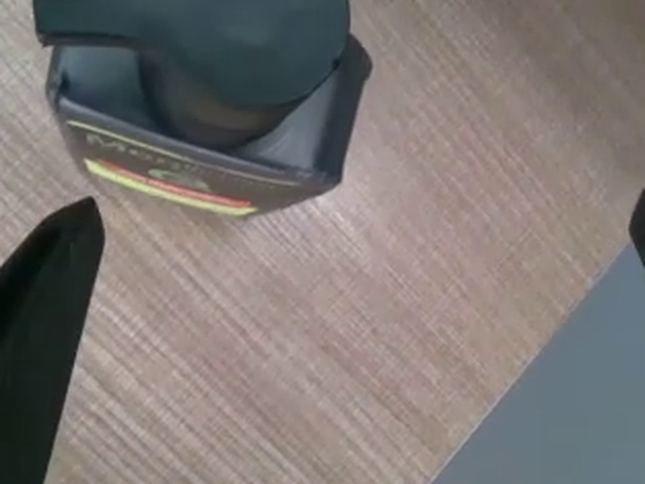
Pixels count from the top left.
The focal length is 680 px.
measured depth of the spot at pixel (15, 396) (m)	0.085
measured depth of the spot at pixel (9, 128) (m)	0.207
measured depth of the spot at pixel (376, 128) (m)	0.243
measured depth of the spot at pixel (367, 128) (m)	0.242
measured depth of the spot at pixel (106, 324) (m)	0.214
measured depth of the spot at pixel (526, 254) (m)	0.260
